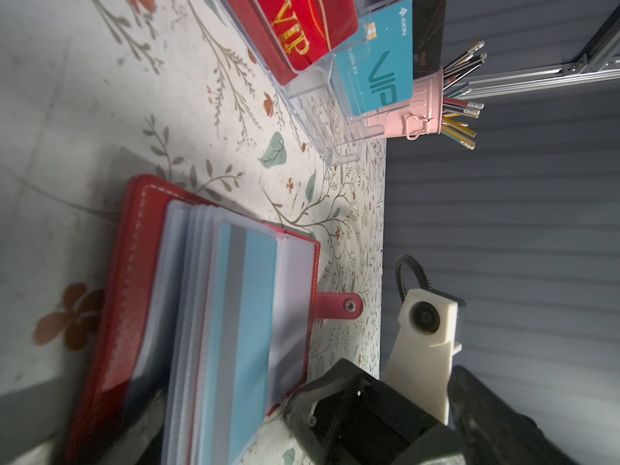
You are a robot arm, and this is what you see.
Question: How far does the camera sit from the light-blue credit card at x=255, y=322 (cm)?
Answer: 11.8 centimeters.

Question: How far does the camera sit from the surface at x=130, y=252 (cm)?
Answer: 7.7 centimeters.

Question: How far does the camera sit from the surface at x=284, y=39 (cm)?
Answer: 13.9 centimeters.

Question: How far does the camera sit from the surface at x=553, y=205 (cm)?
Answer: 59.7 centimeters.

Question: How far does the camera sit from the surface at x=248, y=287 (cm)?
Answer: 11.0 centimeters.

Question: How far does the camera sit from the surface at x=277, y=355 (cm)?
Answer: 15.9 centimeters.

